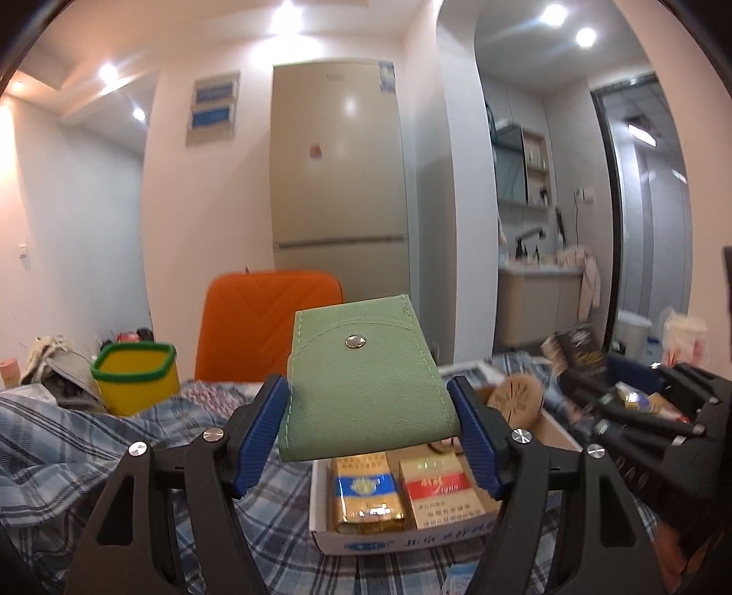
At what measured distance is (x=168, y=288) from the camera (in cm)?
137.7

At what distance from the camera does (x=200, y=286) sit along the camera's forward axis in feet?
4.64

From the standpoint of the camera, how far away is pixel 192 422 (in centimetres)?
26.7

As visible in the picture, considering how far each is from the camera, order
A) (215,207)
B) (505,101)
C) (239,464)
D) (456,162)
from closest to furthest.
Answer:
1. (239,464)
2. (456,162)
3. (215,207)
4. (505,101)

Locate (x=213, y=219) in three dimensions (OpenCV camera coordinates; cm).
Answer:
(-83.8, -47.9, 135.6)

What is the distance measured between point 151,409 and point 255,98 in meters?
1.71

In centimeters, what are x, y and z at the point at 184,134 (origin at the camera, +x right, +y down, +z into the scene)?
(-107.9, -102.1, 119.3)

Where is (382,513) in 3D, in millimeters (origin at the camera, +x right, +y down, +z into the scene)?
(15, 165, 179)

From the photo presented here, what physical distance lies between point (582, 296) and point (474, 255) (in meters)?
0.90

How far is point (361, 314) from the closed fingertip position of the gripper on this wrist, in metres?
0.04

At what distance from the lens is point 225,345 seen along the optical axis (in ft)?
1.80

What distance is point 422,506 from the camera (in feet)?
0.58

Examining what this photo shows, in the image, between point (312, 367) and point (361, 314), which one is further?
point (361, 314)

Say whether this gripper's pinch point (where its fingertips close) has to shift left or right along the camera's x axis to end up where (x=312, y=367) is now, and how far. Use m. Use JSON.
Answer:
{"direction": "left", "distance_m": 0.024}

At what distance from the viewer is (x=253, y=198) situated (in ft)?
4.52

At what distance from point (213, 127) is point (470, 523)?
187.7 cm

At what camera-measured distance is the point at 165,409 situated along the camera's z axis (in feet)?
0.93

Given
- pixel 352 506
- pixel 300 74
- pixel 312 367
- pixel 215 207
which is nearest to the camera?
pixel 312 367

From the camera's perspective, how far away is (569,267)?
4.463ft

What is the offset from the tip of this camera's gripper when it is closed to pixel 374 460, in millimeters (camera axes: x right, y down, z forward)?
(10, 114, 111)

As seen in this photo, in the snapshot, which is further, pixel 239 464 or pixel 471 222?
pixel 471 222

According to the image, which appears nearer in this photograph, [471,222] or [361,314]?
[361,314]

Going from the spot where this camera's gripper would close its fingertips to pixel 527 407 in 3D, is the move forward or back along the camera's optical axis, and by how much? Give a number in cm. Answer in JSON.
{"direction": "forward", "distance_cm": 12.7}

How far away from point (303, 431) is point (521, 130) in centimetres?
223.8

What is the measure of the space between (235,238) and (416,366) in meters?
1.53

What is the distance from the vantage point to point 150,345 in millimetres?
348

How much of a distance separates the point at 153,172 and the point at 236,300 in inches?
57.00
